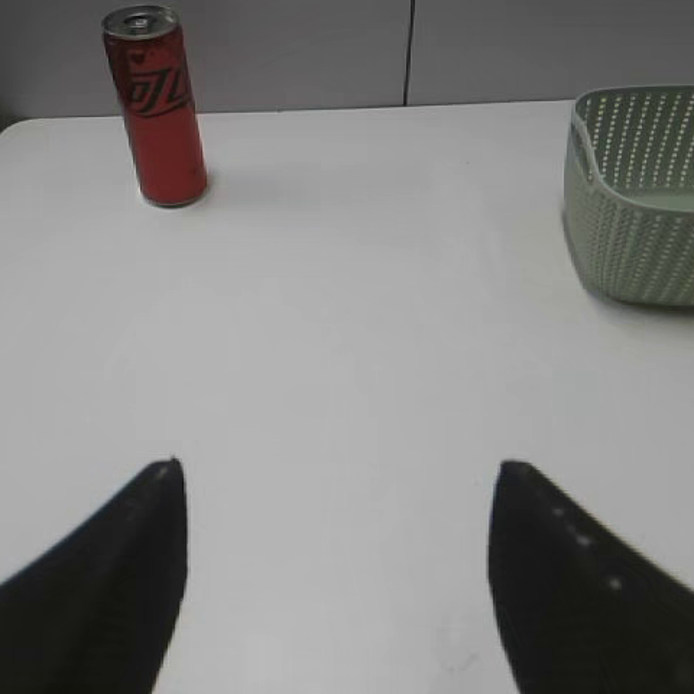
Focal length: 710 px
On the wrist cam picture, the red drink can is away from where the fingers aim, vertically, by 1.5 inches up.
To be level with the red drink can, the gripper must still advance 15.9 inches.
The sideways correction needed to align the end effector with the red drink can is 4.6 inches to the left.
